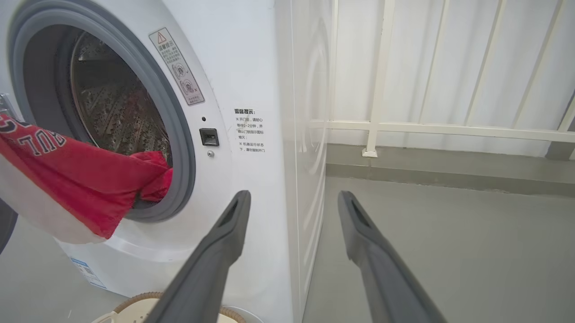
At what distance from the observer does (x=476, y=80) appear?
36.25 inches

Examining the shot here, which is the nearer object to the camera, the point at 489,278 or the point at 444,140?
the point at 489,278

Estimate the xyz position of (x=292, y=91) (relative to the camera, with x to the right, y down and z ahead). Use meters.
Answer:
(0.006, -0.099, 0.244)

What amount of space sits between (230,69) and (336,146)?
113.8 centimetres

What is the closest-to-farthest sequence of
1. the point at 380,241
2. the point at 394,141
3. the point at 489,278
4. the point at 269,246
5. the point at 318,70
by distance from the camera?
the point at 380,241 < the point at 269,246 < the point at 318,70 < the point at 489,278 < the point at 394,141

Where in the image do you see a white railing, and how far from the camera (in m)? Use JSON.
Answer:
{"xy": [426, 128], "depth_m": 1.039}

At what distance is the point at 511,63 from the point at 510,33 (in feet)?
0.391

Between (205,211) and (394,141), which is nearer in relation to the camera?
(205,211)

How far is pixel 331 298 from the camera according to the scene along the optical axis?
1.875 feet

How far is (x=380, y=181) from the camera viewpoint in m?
1.071

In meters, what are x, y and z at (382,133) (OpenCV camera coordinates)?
(0.531, -0.258, 1.208)

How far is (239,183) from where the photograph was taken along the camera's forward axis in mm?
271

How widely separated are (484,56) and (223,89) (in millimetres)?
1173

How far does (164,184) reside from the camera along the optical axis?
39.5 centimetres

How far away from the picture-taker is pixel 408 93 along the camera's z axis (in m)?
1.034

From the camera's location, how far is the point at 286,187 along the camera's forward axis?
10.35 inches

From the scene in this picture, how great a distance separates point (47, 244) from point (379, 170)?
1.422 meters

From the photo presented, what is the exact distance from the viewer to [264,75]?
202mm
